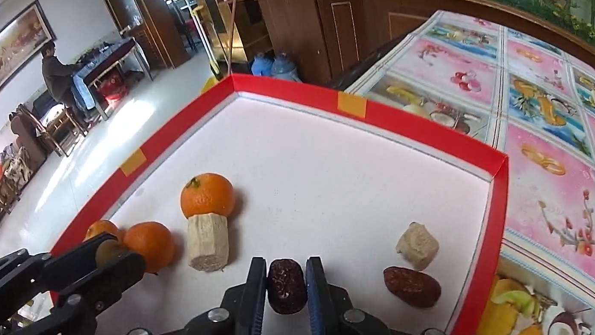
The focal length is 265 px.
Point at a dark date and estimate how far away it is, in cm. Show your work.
Pixel: (285, 290)
Opposite edges: (282, 258), (289, 315)
Size in the image = sqrt((289 - 282)**2 + (315 - 258)**2) = 57 px
Physical size ~ 2.6 cm
Distance = focal length * physical size / size in the image = 265 * 2.6 / 57 = 12.1 cm
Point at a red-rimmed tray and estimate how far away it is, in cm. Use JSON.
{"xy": [496, 173], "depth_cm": 13.6}
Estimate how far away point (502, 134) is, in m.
0.176
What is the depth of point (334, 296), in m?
0.090
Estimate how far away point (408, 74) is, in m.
0.250
